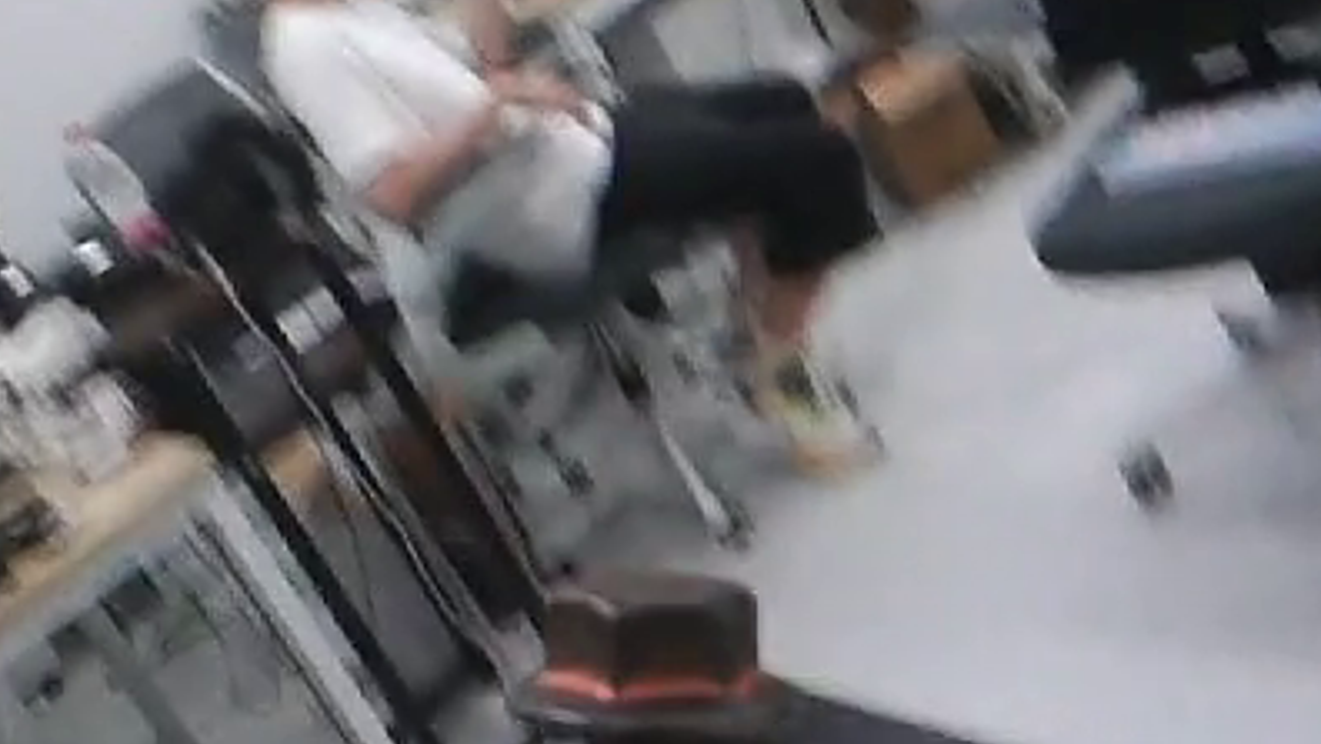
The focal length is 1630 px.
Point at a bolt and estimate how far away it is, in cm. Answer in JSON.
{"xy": [645, 688], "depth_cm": 10.9}
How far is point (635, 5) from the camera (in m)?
3.73
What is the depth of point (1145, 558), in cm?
225.9
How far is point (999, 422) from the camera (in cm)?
278.8
